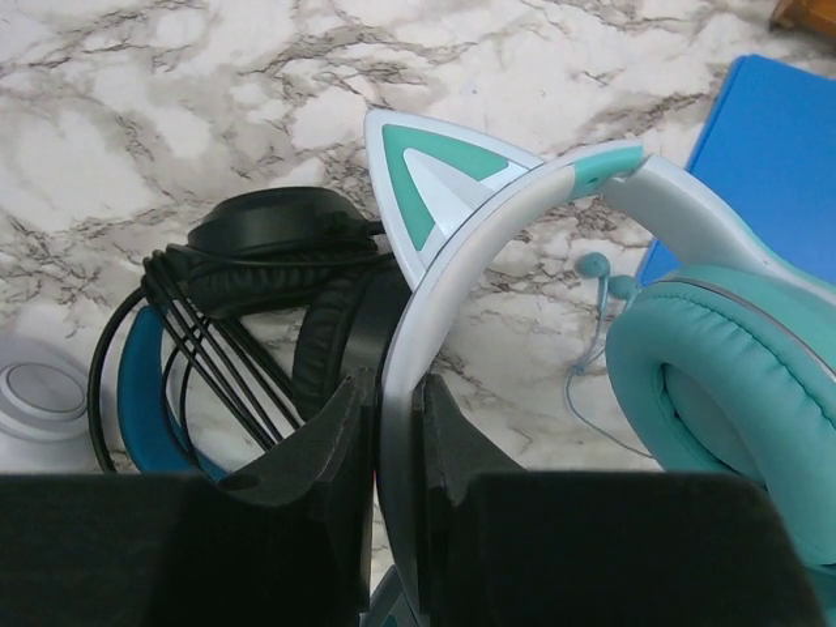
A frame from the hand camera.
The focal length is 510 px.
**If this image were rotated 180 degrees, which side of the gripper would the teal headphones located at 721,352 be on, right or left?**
Left

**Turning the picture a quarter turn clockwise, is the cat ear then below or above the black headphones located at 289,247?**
Below

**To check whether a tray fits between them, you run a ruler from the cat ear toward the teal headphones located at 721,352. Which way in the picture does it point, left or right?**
Right

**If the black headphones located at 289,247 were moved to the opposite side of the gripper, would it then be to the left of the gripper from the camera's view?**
No

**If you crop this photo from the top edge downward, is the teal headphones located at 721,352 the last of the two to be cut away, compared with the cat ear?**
Yes

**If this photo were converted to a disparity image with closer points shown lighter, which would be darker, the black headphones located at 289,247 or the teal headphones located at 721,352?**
The black headphones

